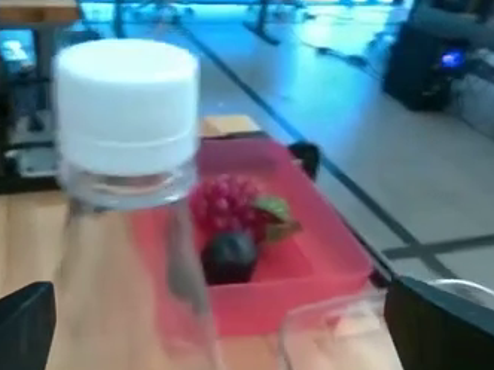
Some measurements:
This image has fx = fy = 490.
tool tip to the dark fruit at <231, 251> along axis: 30.7 centimetres
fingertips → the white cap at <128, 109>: 4.9 centimetres
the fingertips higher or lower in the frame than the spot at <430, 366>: higher
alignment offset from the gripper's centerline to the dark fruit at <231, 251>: 2.9 centimetres to the right and 12.3 centimetres down
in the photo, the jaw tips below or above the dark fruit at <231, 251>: below
